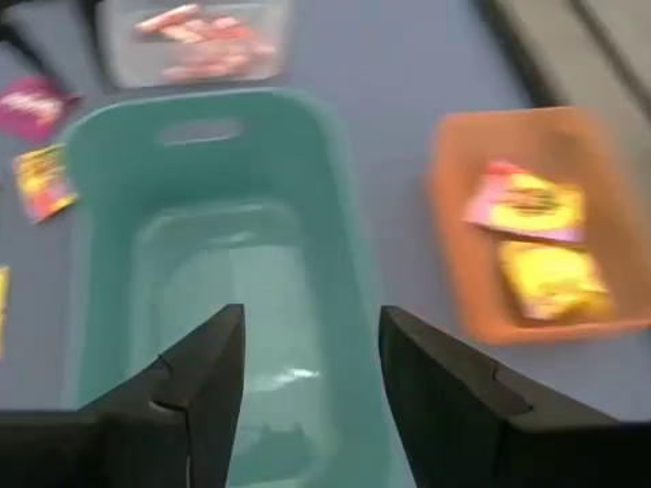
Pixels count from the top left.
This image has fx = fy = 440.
> How far away from the fingertips is the yellow packet at <551, 271>? Answer in inches. Reply in plain English.
The yellow packet at <551, 271> lies roughly 11.9 inches from the fingertips.
> By how much, and which way, is the green bin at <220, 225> off to the side of the gripper? Answer in inches. Reply in plain English.
The side-to-side move that centers the gripper on the green bin is 2.4 inches left.
> If I'm looking through this camera, how far away is the green bin? Answer in inches. Reply in plain English.
Measured from the camera, the green bin is 15.2 inches away.
